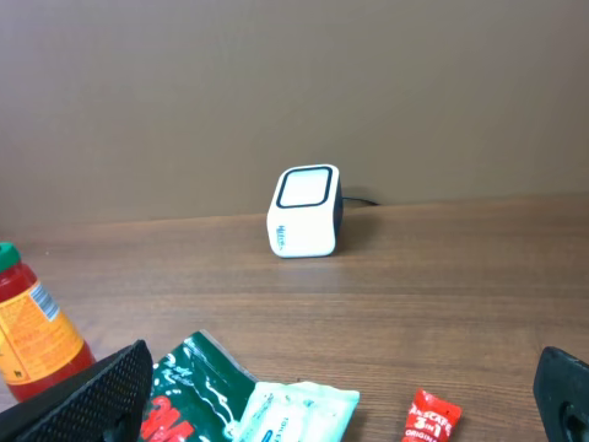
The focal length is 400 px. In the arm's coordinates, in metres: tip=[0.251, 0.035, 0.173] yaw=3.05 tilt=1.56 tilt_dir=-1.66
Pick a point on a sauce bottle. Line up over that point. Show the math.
Sauce bottle: at (37, 348)
Where the gripper would land: below the picture
Error right in the picture ≈ -0.265 m
Error up in the picture ≈ 0.166 m
Picture right, in the arm's axes = (cos(yaw), sin(yaw)) = (cos(3.05), sin(3.05)) = (-0.996, 0.091)
Picture up, in the arm's axes = (-sin(yaw), cos(yaw)) = (-0.091, -0.996)
Move = error right × picture right + error up × picture up = -0.265 × (-0.996, 0.091) + 0.166 × (-0.091, -0.996) = (0.249, -0.189) m
Goal = tip + move = (0.251, 0.035) + (0.249, -0.189) = (0.500, -0.154) m
Length of the move = √(0.249² + (-0.189)²) = 0.313 m
Already lined up (within 0.02 m)? 0.313 ≥ 0.02, so no
